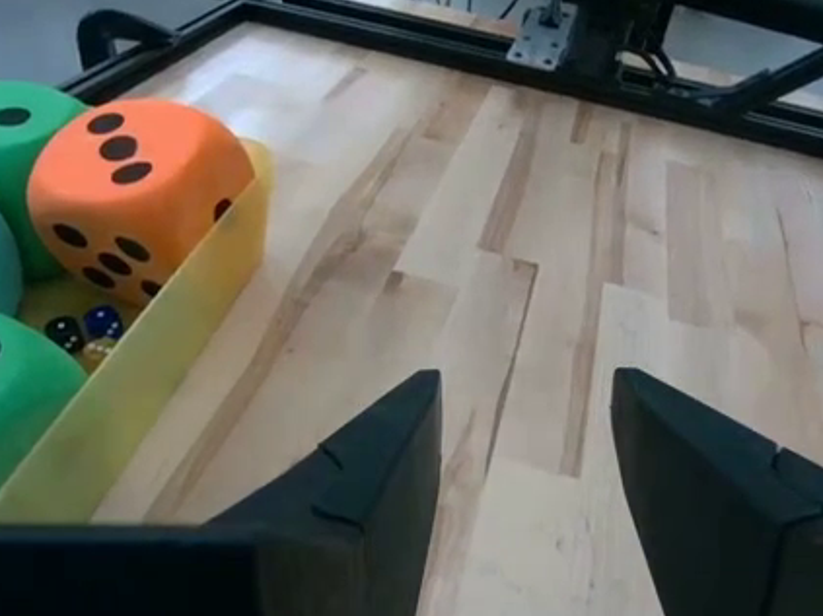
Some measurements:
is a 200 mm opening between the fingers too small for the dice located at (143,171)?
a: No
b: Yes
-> a
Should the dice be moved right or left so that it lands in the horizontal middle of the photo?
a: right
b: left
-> a
